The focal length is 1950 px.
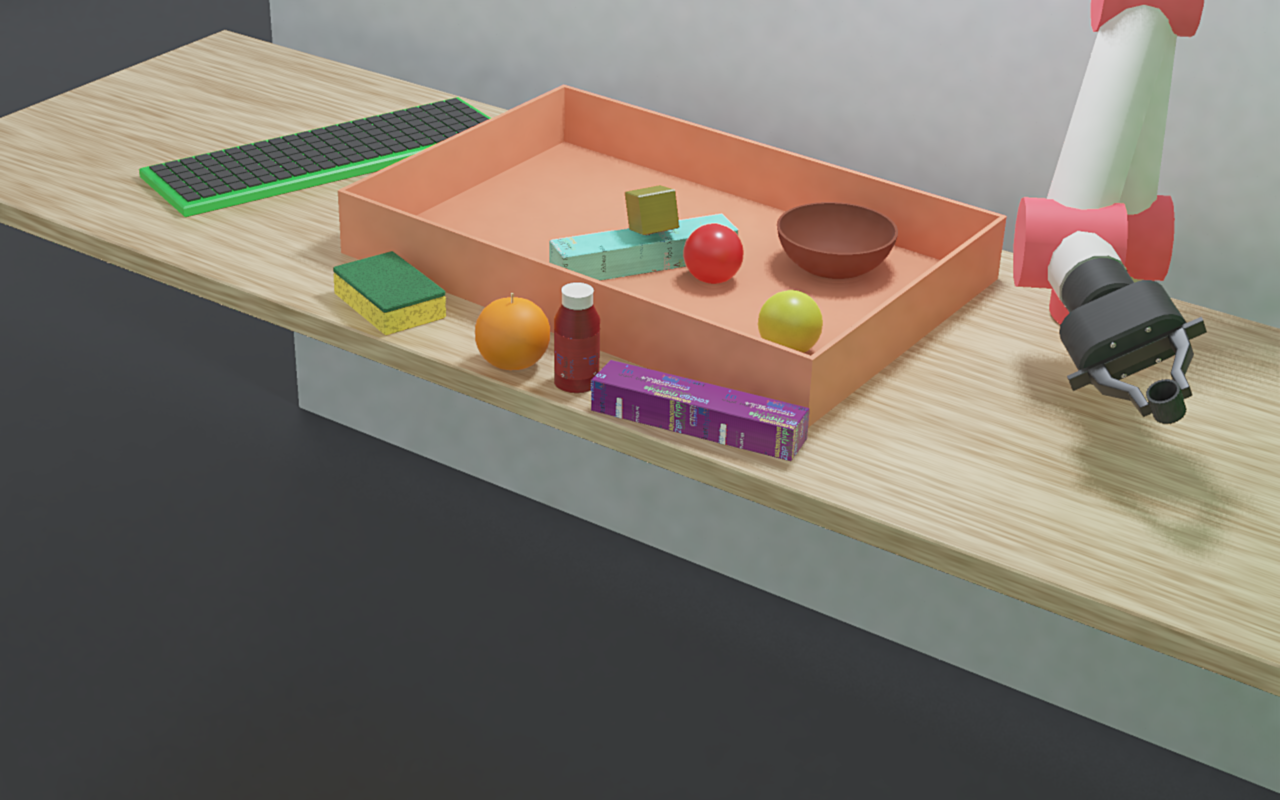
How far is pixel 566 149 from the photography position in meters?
2.395

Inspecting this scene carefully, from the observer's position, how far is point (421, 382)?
9.748 feet

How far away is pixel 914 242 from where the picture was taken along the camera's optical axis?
2168mm

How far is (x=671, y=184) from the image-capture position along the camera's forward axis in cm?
231.3

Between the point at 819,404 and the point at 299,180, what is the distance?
753mm

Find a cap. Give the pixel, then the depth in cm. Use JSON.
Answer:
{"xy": [1166, 401], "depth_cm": 169.3}

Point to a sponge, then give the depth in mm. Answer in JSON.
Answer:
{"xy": [389, 292], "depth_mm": 1994}

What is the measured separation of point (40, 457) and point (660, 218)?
53.26 inches

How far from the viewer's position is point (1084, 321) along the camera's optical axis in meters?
1.786

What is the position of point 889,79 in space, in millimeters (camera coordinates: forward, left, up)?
(2300, -295, 379)

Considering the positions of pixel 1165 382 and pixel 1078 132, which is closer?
pixel 1165 382

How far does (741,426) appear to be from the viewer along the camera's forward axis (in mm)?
1798

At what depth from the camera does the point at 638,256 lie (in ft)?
6.875

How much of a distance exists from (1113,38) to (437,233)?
27.99 inches

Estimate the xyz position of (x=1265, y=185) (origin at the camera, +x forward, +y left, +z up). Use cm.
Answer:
(210.0, -67.5, 23.1)

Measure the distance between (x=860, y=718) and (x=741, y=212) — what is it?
2.313 feet

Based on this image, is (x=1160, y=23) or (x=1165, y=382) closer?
(x=1165, y=382)

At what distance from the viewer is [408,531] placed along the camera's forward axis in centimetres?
286.0

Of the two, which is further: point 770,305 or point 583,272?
point 583,272
